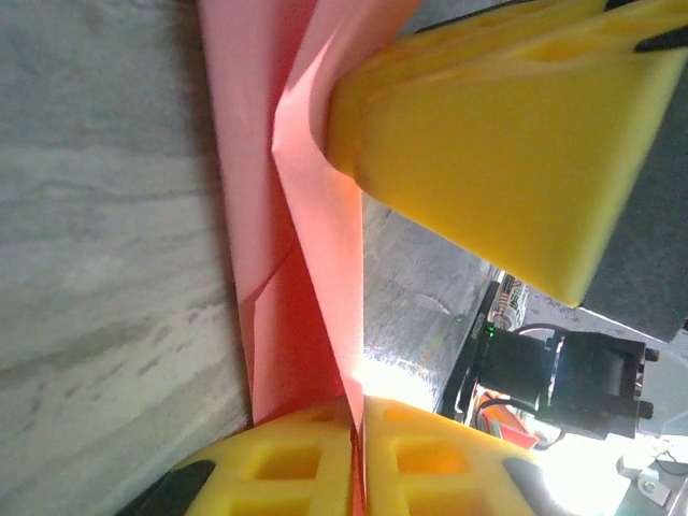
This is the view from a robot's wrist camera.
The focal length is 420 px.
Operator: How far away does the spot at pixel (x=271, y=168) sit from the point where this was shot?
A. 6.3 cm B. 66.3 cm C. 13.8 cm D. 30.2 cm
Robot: A. 6.3 cm
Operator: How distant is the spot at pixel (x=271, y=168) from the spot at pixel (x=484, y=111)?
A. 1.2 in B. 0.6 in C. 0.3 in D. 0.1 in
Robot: A. 1.2 in
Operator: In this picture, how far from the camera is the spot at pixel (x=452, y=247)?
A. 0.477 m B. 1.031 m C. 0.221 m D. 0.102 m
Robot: C. 0.221 m
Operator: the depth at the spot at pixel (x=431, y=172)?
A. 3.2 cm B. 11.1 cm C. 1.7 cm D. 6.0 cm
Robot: D. 6.0 cm
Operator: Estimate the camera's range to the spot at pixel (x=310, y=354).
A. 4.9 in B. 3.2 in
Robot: B. 3.2 in
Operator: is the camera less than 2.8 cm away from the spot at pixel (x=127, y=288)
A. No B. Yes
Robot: A. No
